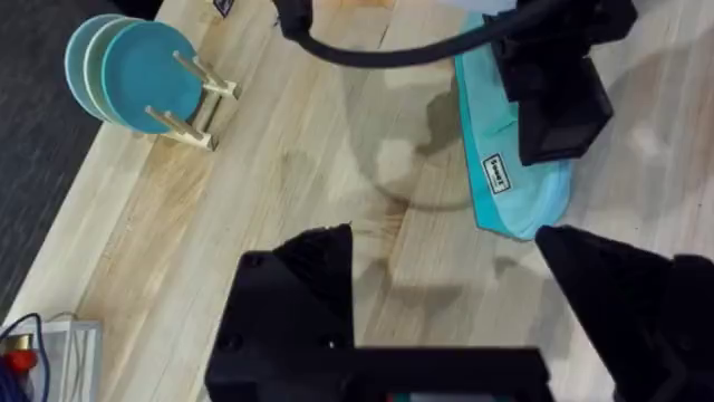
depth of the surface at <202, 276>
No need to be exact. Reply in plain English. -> From the viewpoint of this photo, the surface at <202, 276> is 44 centimeters away.
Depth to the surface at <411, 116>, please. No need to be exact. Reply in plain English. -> From where the picture was taken, the surface at <411, 116> is about 43 centimeters away.
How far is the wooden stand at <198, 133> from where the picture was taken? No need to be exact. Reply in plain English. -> The wooden stand at <198, 133> has a depth from the camera of 45 centimeters.
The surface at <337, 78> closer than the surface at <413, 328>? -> no
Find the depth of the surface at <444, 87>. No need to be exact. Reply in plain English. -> Along the camera's viewing axis, the surface at <444, 87> is 43 centimeters out.
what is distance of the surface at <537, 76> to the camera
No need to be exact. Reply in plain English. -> Looking through the camera, the surface at <537, 76> is about 24 centimeters away.
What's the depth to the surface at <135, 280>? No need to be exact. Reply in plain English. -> In this image, the depth of the surface at <135, 280> is roughly 45 centimeters.
